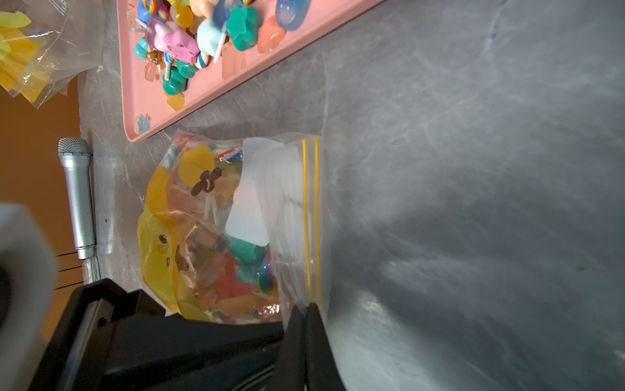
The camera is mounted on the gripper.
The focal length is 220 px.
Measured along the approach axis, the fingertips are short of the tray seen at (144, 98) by 0.225 m.
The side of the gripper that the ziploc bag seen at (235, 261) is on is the left.
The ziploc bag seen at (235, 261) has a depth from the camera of 0.137 m.
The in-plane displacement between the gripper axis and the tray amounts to 0.202 m left and 0.062 m up.
